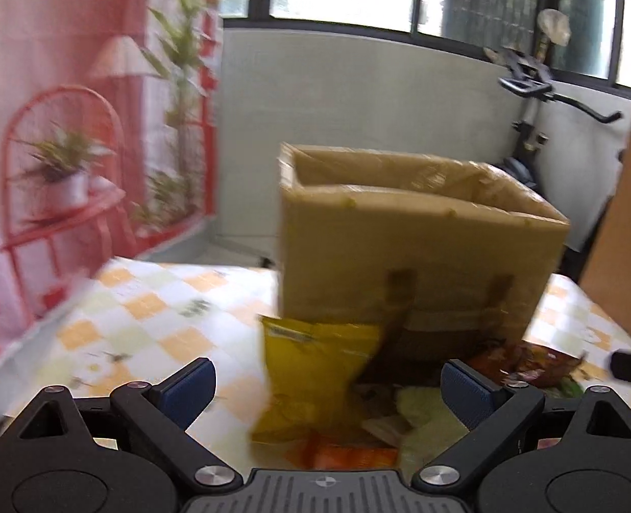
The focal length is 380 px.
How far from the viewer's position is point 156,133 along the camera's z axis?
1.141 meters

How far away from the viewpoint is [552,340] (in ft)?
1.544

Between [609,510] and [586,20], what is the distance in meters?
2.157

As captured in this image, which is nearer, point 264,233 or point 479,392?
point 479,392

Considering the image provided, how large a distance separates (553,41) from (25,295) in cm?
236.3

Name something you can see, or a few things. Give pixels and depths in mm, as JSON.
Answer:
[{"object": "box", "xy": [415, 255], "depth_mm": 317}]

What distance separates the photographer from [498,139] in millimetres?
1683

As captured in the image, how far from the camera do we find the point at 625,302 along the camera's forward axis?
1.776 feet

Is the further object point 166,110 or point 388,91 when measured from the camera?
point 388,91

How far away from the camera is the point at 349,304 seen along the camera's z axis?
337 millimetres

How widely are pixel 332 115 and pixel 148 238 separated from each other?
3.104 ft

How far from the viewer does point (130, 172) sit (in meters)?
1.086

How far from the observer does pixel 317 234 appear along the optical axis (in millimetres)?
305

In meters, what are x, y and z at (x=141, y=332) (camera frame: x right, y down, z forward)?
(-0.223, 0.095, 0.445)

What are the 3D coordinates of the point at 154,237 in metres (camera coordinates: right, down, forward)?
(-0.564, -0.071, 1.258)

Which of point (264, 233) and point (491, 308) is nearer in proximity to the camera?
point (491, 308)

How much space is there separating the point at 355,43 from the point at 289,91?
0.363 meters

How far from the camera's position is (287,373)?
1.014 feet
